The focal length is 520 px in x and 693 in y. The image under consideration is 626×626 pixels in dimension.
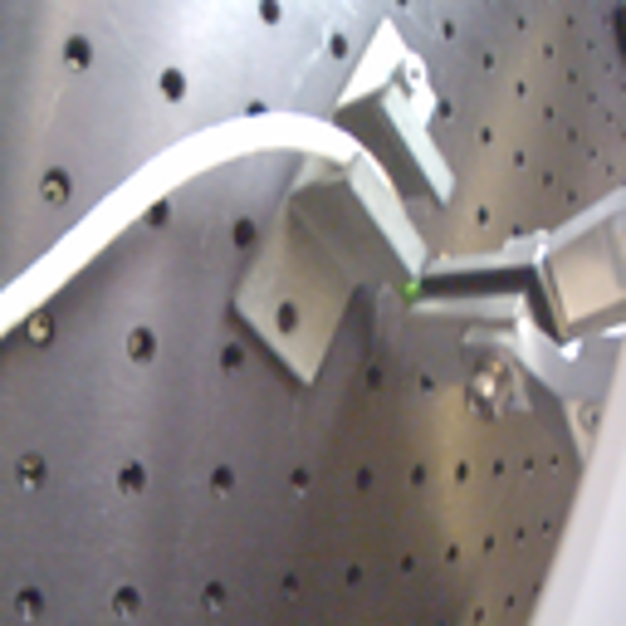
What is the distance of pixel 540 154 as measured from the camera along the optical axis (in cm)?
21.6

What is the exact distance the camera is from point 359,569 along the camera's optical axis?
0.533 feet

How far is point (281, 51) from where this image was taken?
5.44 inches

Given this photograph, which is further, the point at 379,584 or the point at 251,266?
the point at 379,584

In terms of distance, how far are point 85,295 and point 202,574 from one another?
0.207 ft

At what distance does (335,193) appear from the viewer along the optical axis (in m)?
0.125

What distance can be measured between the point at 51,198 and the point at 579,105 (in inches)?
9.80

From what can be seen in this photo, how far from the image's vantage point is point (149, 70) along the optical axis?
117mm

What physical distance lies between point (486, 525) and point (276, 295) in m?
0.126

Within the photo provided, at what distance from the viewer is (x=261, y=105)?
137 mm

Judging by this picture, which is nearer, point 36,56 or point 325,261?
point 36,56

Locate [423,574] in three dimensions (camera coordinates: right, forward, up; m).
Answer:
(0.039, 0.180, -0.072)

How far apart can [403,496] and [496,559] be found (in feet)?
0.230

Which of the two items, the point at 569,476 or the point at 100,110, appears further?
the point at 569,476

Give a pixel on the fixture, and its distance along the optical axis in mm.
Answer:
(305, 271), 142 mm

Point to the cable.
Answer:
(158,178)

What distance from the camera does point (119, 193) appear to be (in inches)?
4.14

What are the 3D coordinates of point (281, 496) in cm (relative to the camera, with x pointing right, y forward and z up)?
(-1.0, 14.3, -3.8)

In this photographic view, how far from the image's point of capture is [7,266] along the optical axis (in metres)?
0.100
